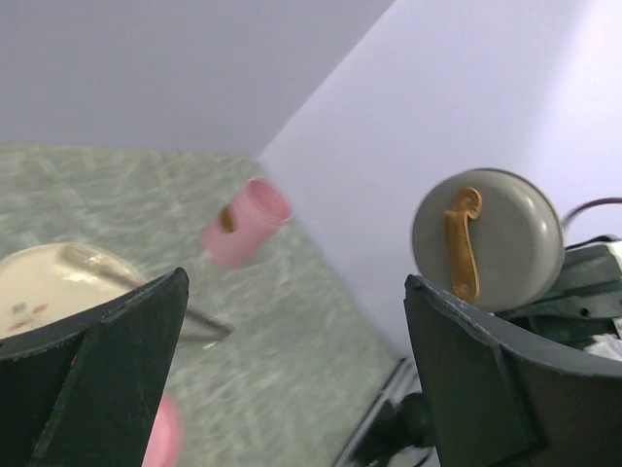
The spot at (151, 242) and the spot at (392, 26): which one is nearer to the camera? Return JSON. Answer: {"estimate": "spot at (151, 242)"}
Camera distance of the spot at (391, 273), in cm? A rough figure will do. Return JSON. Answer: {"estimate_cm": 100}
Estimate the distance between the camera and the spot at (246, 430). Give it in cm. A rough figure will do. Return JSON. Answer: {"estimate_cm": 56}
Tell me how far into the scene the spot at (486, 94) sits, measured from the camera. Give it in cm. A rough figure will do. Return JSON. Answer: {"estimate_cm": 84}
